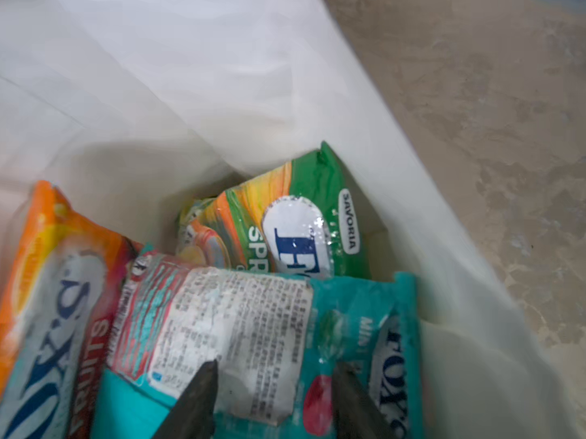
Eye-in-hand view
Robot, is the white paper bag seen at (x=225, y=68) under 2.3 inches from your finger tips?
No.

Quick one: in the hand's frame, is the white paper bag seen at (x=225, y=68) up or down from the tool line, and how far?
Up: 3.6 inches.

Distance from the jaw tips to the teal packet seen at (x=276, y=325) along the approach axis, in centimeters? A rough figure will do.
1 centimeter.

